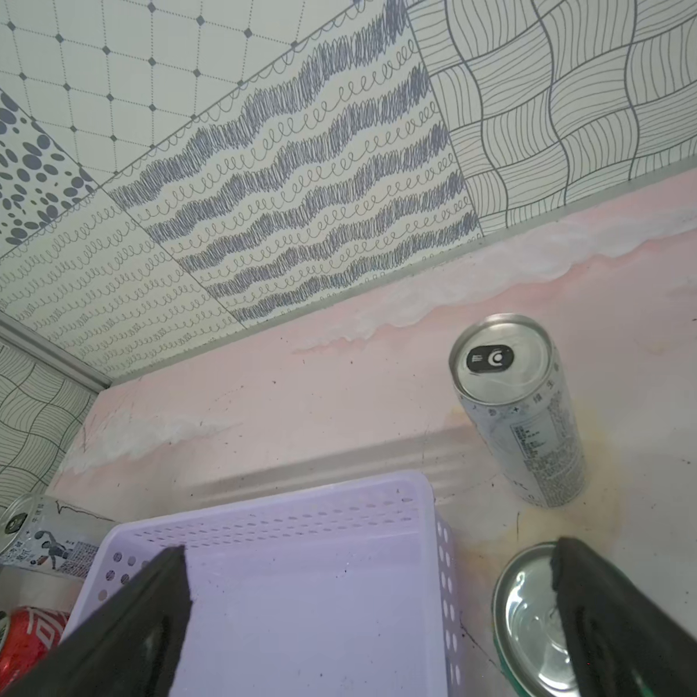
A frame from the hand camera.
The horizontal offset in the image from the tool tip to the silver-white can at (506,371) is 7.0cm right.
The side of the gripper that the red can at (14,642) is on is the left.
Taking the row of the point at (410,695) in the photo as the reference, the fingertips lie above it.
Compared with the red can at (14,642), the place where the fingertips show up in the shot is higher.
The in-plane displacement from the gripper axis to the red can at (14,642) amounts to 29.8cm left and 27.0cm down.
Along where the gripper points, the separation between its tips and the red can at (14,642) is 12.2cm.
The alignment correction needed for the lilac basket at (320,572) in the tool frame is 4.3cm left and 23.3cm down.
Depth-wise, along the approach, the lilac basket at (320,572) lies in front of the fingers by 15.8cm.
